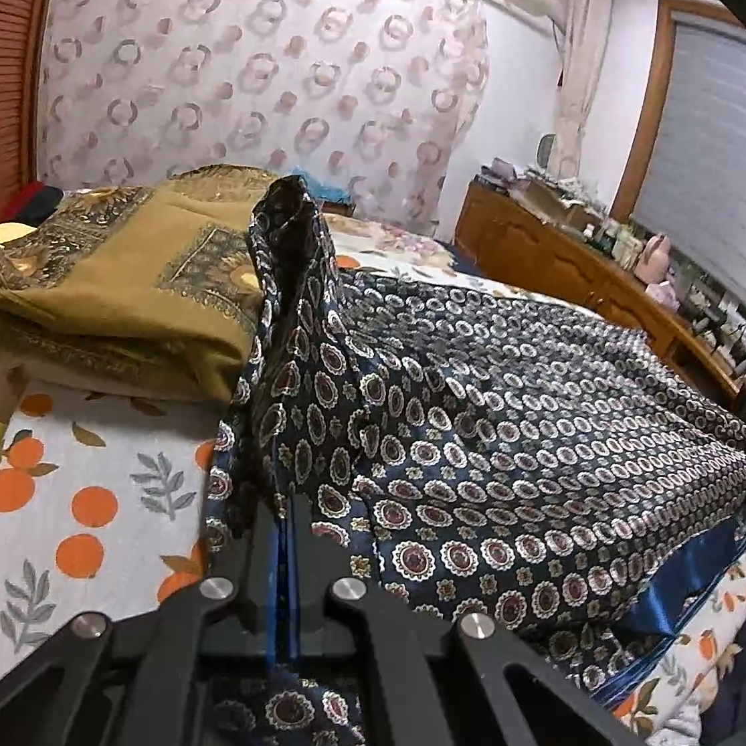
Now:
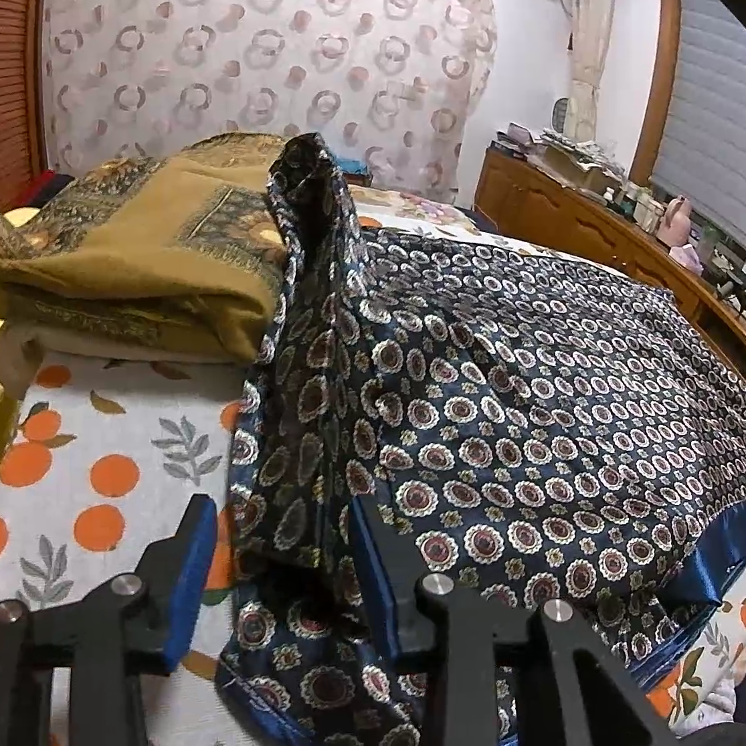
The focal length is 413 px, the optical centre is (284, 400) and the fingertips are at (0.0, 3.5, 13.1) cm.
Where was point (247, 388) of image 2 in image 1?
[222, 427]
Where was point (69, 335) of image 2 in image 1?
[54, 366]
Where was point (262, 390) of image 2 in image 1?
[237, 429]
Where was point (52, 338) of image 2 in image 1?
[37, 368]
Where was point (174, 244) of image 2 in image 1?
[158, 285]
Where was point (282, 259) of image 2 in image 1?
[260, 303]
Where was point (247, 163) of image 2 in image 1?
[232, 199]
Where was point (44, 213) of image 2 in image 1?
[33, 237]
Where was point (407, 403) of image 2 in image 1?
[382, 437]
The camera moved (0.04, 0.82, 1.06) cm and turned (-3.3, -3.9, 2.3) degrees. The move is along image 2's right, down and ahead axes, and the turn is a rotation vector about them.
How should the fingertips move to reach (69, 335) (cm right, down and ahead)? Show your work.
In image 1: (54, 366)
Lens distortion: too large to triangulate
Depth: about 17.9 cm
Right of the camera: about -10.4 cm
Down from the camera: about -3.2 cm
Offset = (right, down, depth) - fingertips = (-10.4, -3.2, 17.9) - (0.0, 3.5, 13.1) = (-10.4, -6.7, 4.8) cm
Between the fingers? no
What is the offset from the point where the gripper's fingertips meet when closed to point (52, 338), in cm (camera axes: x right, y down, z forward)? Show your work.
In image 1: (37, 368)
Lens distortion: too large to triangulate
Depth: about 18.1 cm
Right of the camera: about -11.6 cm
Down from the camera: about -3.1 cm
Offset = (right, down, depth) - fingertips = (-11.6, -3.1, 18.1) - (0.0, 3.5, 13.1) = (-11.6, -6.6, 5.0) cm
Between the fingers? no
